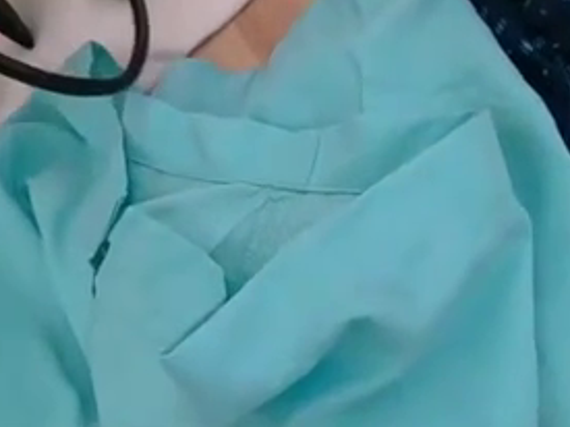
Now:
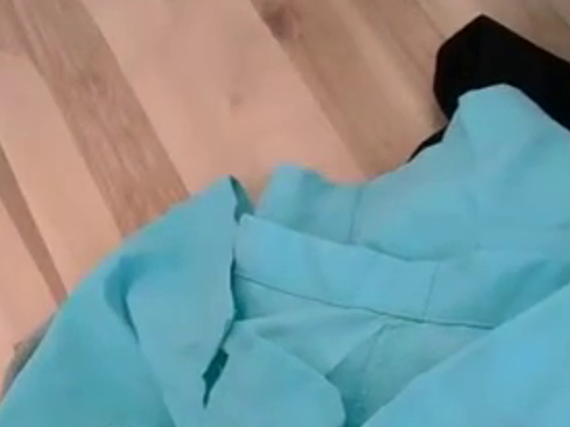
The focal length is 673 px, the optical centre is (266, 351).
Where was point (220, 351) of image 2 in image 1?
[106, 237]
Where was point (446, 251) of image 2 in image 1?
[329, 119]
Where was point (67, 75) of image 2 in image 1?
out of view
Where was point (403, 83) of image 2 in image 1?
out of view
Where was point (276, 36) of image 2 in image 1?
out of view
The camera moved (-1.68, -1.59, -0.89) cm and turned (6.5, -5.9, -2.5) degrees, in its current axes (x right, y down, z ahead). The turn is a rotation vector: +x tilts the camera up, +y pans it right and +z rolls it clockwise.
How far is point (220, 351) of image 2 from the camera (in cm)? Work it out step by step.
Match in image 1: (106, 237)
Lens distortion: small
Without the rotation = (106, 237) rotated by (-6.5, 5.9, 2.5) degrees = (183, 311)
Parallax in y = 311 - 351 = -40 px
Pixels from centre = 311 - 351 = -40 px
Depth = (focal length · move down - pixels from centre · move ahead) / parallax = (673 · (-1.59) - (-40) · (-0.89)) / (-40) = (-1070.07 - 35.6) / (-40) = -1105.67 / (-40) = 27.6 cm
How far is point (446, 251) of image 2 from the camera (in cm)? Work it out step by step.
Match in image 1: (329, 119)
Lens distortion: small
Without the rotation = (329, 119) rotated by (-6.5, 5.9, 2.5) degrees = (405, 203)
Parallax in y = 203 - 251 = -48 px
Pixels from centre = 203 - 351 = -148 px
Depth = (focal length · move down - pixels from centre · move ahead) / parallax = (673 · (-1.59) - (-148) · (-0.89)) / (-48) = (-1070.07 - 131.72) / (-48) = -1201.79 / (-48) = 25.0 cm
